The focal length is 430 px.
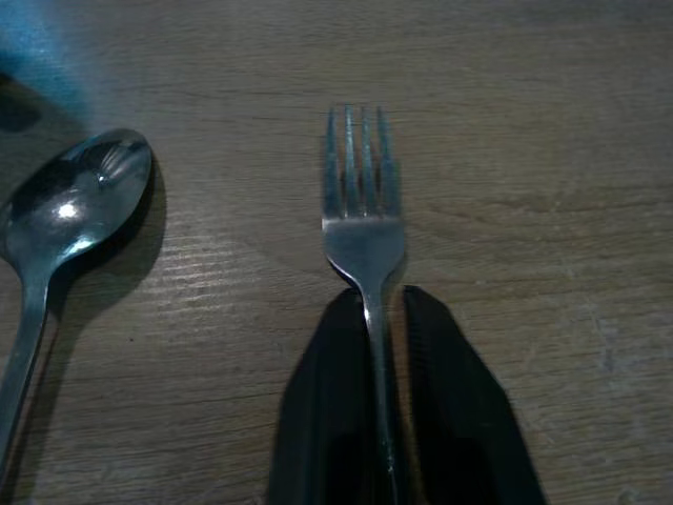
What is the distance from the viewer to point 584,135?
0.463 ft

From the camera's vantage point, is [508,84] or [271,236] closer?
[271,236]

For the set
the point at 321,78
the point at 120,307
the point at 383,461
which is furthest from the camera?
the point at 321,78

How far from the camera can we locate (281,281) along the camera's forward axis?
111mm

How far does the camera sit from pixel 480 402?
0.07m

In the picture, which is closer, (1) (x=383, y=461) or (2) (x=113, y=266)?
(1) (x=383, y=461)

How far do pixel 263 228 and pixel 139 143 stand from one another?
4.4cm

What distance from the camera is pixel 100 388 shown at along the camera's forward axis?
0.316ft

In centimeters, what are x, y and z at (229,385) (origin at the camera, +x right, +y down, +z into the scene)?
(-2.5, 3.2, 9.8)

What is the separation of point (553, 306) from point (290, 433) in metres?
0.08

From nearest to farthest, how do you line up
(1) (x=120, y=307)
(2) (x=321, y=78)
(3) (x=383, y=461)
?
(3) (x=383, y=461)
(1) (x=120, y=307)
(2) (x=321, y=78)

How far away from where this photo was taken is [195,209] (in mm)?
122

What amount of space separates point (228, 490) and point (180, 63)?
0.450 feet

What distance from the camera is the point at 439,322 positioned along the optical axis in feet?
0.28

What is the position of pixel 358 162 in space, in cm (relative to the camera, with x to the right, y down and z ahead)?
(0.6, -2.6, 12.8)

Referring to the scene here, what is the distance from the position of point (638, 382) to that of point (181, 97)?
0.16 meters

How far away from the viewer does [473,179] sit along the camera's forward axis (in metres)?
0.13

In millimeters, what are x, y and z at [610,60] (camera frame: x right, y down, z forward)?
(104, -71, 161)

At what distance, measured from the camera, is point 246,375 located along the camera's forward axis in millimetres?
99

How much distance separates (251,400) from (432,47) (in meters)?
0.14

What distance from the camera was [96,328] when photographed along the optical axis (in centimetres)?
10.3

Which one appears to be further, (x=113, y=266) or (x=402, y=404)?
(x=113, y=266)

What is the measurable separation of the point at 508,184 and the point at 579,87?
5.7cm
